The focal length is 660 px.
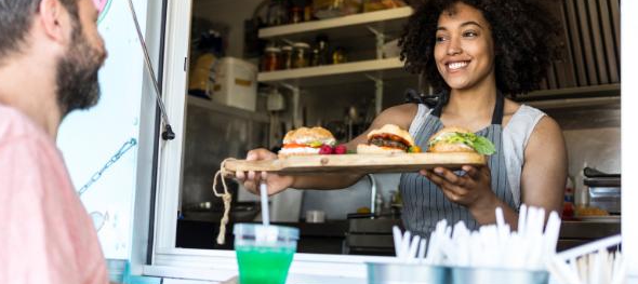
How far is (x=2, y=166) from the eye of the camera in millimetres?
768

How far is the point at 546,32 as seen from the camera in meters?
2.21

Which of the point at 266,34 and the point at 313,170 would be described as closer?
the point at 313,170

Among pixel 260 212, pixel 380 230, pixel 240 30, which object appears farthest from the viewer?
pixel 240 30

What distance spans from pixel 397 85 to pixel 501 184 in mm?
2865

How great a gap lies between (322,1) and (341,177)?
266 centimetres

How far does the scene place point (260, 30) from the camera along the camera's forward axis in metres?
4.81

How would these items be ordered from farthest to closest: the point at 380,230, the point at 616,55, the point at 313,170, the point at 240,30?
1. the point at 240,30
2. the point at 616,55
3. the point at 380,230
4. the point at 313,170

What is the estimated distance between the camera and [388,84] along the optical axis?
4712 millimetres

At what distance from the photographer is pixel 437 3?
2176mm

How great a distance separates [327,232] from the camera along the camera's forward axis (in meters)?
3.93

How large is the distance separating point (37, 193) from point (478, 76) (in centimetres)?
147

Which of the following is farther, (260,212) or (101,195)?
(260,212)

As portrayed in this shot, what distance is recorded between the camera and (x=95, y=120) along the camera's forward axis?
1945 mm

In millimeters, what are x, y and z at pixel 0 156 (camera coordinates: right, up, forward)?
(-372, -16, 771)

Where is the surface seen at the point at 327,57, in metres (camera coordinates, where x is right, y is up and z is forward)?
(0.06, 0.63, 4.91)

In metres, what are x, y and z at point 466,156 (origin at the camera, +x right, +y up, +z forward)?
(0.32, -0.03, 1.42)

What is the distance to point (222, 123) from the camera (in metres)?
4.70

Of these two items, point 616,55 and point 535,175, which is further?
point 616,55

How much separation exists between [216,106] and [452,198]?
3.29 metres

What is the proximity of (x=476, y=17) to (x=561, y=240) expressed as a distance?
36.2 inches

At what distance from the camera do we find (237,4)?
552 cm

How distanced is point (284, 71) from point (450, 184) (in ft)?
10.9
